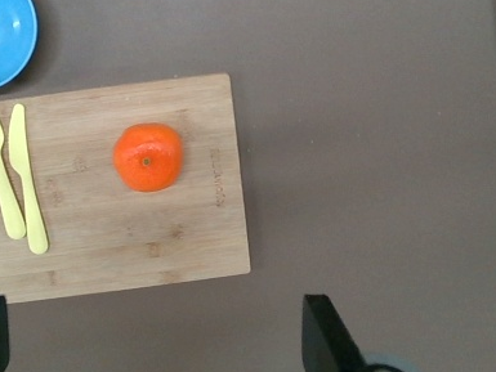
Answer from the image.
Side of the orange at (x=148, y=149) with respect to the end effector: left or right?
left
How far should you strafe to line up with the cutting board at (x=120, y=237), in inches?
left 2.7 inches
Give the along-axis distance from the fingertip plane to the orange at (x=148, y=149). Use inches.
13.4 inches
What forward advance puts the fingertips level with the cutting board at (x=120, y=237), in inches?
15.9 inches
